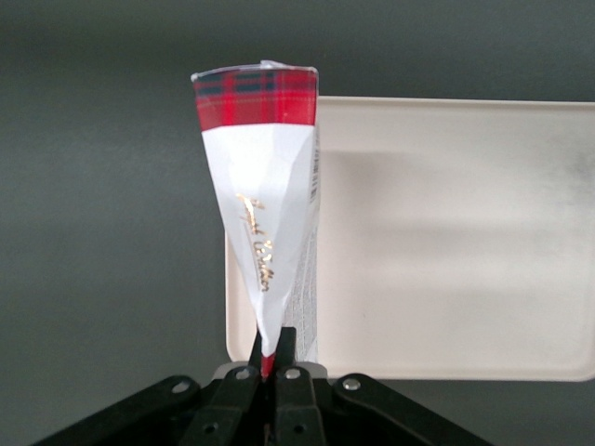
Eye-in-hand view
Relative to the camera, is the red cookie box at pixel (265, 186) nearer than the spot at pixel (460, 186)? (Y/N)
Y
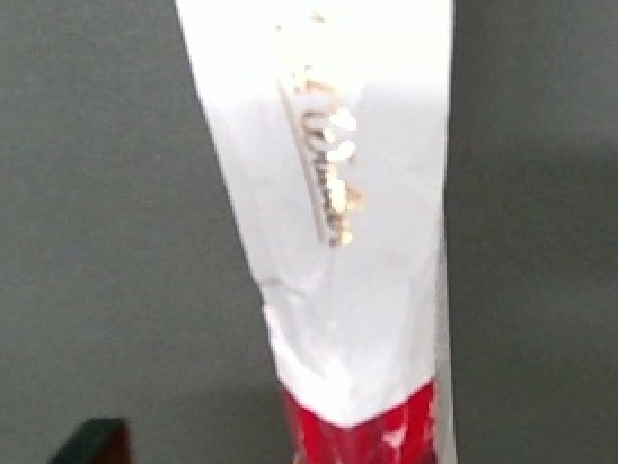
Relative to the camera, is the spot at pixel (395, 368) nearer than the spot at pixel (190, 318)? (Y/N)
Y
